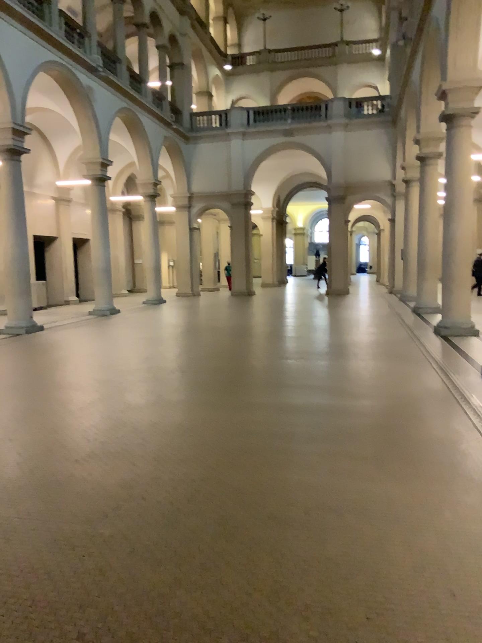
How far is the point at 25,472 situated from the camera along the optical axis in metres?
3.88

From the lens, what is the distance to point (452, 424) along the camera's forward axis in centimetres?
470

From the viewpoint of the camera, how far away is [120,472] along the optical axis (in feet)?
12.6

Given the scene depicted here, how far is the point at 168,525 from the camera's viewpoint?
307cm

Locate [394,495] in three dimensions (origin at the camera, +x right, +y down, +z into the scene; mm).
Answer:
(985, 1152, 3400)

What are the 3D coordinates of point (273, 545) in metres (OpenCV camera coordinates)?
(0.18, 1.23, 2.84)

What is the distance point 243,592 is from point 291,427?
7.82 ft

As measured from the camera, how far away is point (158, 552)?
9.12 ft

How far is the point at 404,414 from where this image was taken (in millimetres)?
4969

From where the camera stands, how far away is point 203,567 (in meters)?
2.64

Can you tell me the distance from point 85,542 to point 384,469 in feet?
6.83

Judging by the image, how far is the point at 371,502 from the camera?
3.31m

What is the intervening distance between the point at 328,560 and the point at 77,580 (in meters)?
1.24

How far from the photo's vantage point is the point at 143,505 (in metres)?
3.33

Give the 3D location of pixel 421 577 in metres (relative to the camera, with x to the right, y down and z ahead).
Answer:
(0.87, 1.25, 2.53)
